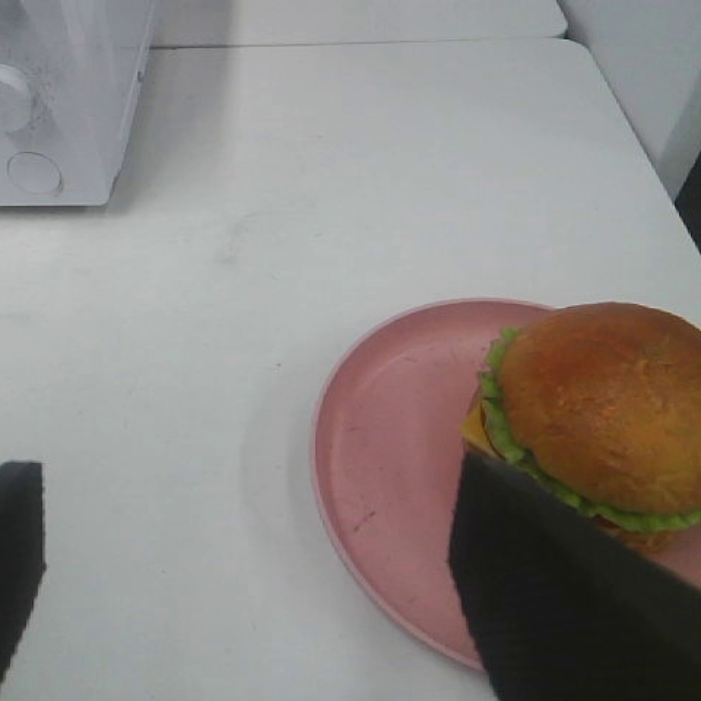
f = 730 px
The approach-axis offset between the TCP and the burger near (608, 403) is 172 mm.
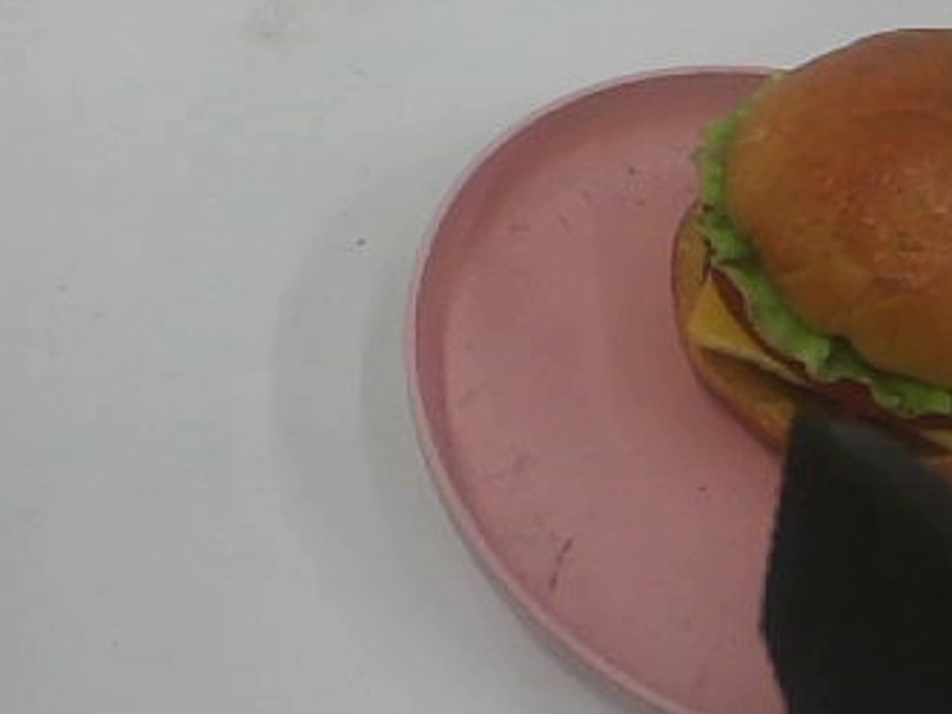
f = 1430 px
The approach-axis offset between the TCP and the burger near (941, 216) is 190 mm.
